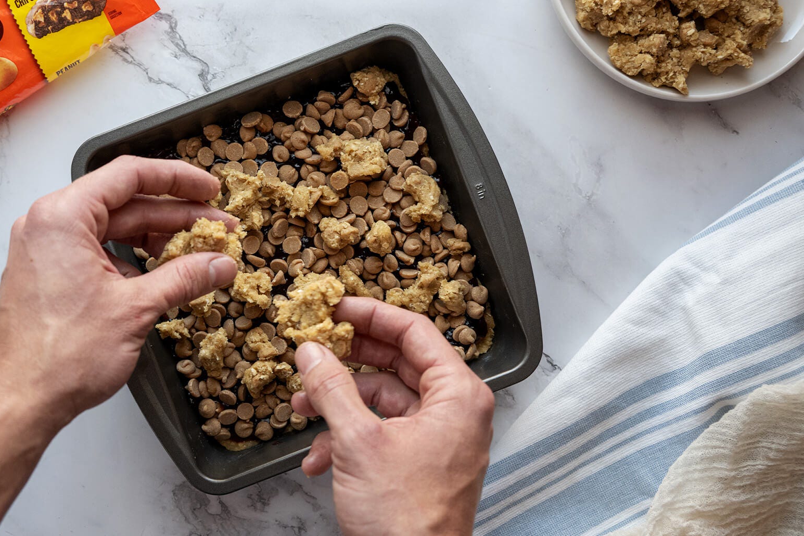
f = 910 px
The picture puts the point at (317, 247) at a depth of 597 mm.
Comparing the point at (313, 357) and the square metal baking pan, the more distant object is the square metal baking pan.
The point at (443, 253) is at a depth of 590 mm.
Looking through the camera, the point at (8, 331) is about 455 mm away.
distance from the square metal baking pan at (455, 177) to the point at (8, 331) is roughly 290 mm
